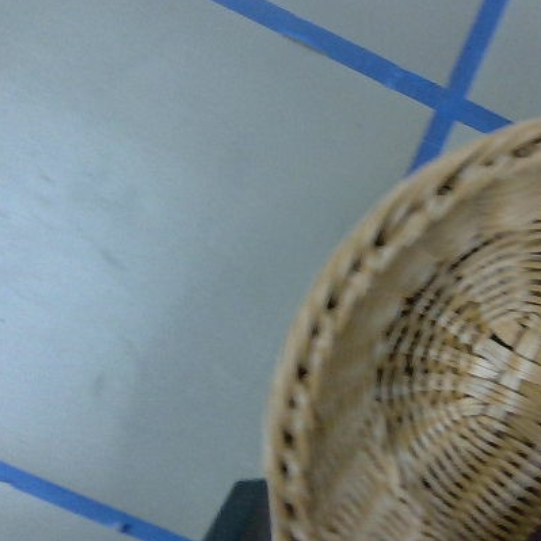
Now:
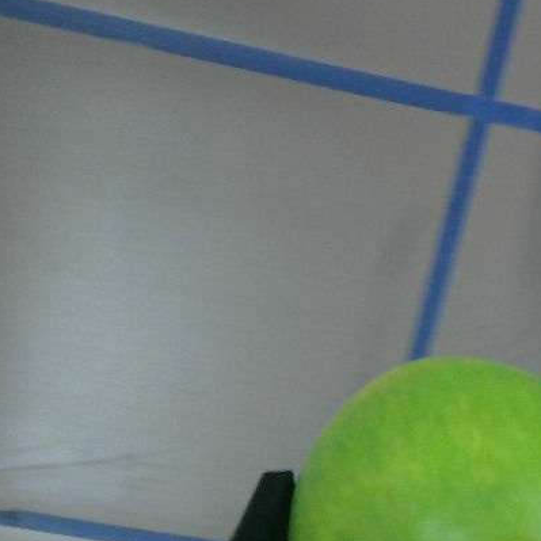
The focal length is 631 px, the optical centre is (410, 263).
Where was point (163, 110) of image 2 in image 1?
out of view
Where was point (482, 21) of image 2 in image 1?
out of view
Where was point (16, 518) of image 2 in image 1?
out of view
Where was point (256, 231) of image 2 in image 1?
out of view
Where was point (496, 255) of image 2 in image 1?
out of view
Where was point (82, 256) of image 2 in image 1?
out of view
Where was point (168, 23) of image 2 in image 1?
out of view
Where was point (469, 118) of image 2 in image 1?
out of view
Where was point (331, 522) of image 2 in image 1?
out of view
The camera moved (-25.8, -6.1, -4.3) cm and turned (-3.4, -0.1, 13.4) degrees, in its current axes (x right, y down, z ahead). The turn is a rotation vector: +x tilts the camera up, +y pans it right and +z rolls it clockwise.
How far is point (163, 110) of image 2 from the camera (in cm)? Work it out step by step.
In image 1: out of view, so can't triangulate
Depth by eye ~ 27.3 cm
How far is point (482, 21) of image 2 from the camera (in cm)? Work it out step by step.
In image 1: out of view, so can't triangulate
Depth by eye ~ 27.4 cm
